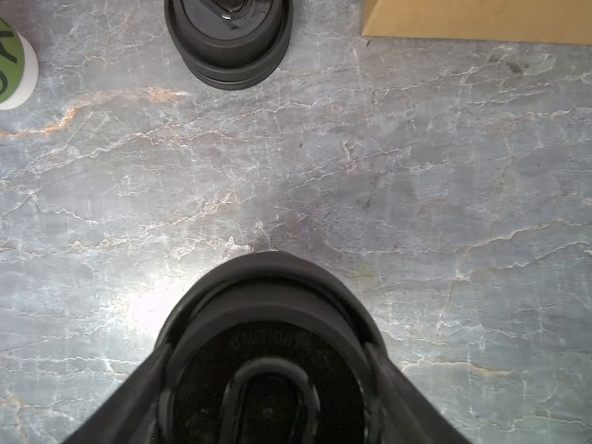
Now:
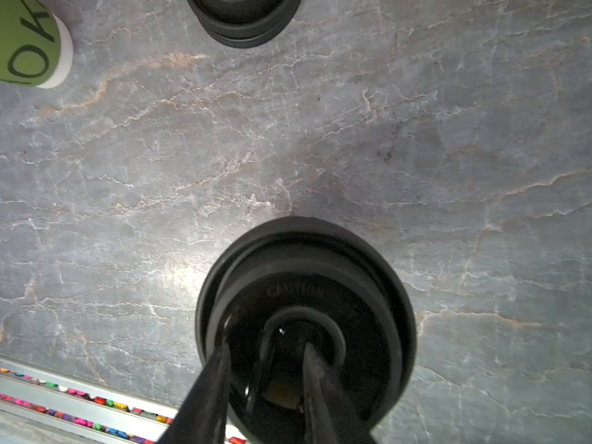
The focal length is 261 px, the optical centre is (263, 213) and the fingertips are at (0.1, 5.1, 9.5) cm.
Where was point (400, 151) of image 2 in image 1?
[378, 201]
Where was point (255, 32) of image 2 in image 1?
[241, 77]
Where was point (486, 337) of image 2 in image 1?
[460, 386]
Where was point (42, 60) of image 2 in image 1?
[0, 81]
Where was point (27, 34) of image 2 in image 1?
out of view
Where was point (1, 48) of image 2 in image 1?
out of view
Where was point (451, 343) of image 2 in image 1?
[428, 394]
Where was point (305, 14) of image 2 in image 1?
[290, 65]
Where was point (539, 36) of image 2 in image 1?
[494, 107]
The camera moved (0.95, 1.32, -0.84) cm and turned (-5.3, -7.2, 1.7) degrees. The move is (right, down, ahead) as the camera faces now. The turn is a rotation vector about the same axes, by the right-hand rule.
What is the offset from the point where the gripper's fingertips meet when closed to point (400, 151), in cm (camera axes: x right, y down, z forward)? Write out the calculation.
Match in image 1: (378, 201)
Lens distortion: small
Corrected for the turn = (378, 201) rotated by (5.3, 7.2, -1.7) degrees = (420, 171)
Parallax in x = 420 − 400 = 20 px
Pixels from centre = 420 − 263 = 157 px
Depth = (focal length × move right − pixels from centre × move ahead) ÷ parallax = (261 × 0.95 − 157 × (-0.84)) ÷ 20 = (247.95 − (-131.88)) ÷ 20 = 379.83 ÷ 20 = 19.0 cm
Right of the camera ≈ 10.0 cm
Down from the camera ≈ -4.2 cm
Offset = (right, down, depth) − fingertips = (10.0, -4.2, 19.0) − (0.1, 5.1, 9.5) = (9.9, -9.3, 9.5) cm
Between the fingers? no
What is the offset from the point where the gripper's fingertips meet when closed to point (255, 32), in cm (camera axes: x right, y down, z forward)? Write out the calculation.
Match in image 1: (241, 77)
Lens distortion: small
Corrected for the turn = (241, 77) rotated by (5.3, 7.2, -1.7) degrees = (269, 46)
Parallax in x = 269 − 255 = 14 px
Pixels from centre = 269 − 263 = 6 px
Depth = (focal length × move right − pixels from centre × move ahead) ÷ parallax = (261 × 0.95 − 6 × (-0.84)) ÷ 14 = (247.95 − (-5.04)) ÷ 14 = 252.99 ÷ 14 = 18.1 cm
Right of the camera ≈ -0.6 cm
Down from the camera ≈ -11.8 cm
Offset = (right, down, depth) − fingertips = (-0.6, -11.8, 18.1) − (0.1, 5.1, 9.5) = (-0.7, -16.9, 8.6) cm
Between the fingers? no
